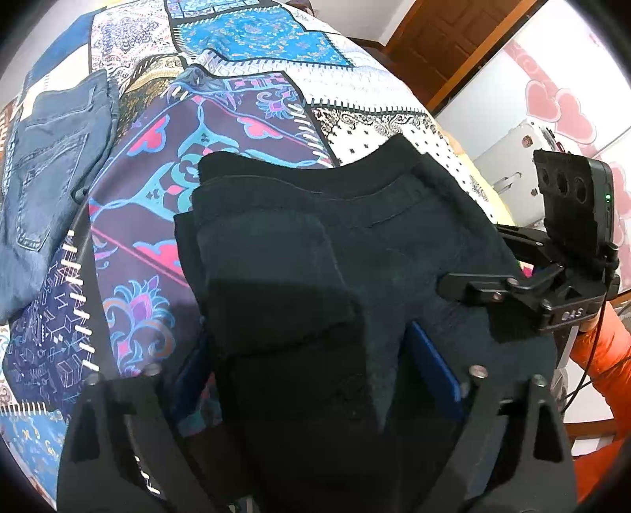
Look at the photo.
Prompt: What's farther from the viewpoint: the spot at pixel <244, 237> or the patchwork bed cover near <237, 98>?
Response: The patchwork bed cover near <237, 98>.

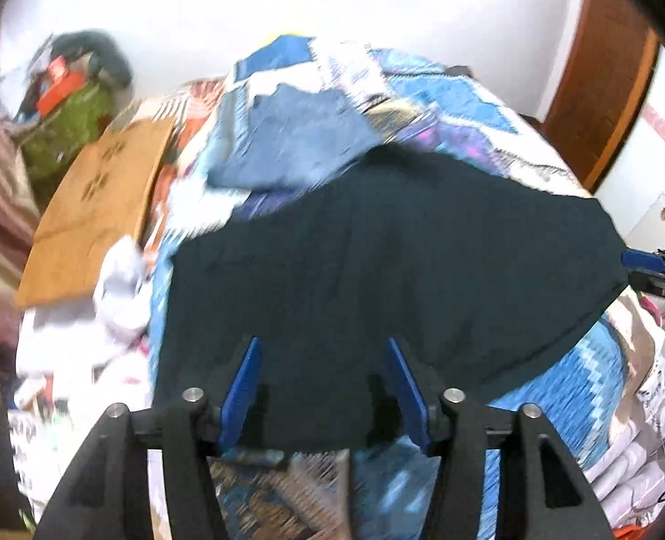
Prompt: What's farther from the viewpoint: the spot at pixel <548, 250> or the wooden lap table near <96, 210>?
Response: The wooden lap table near <96, 210>.

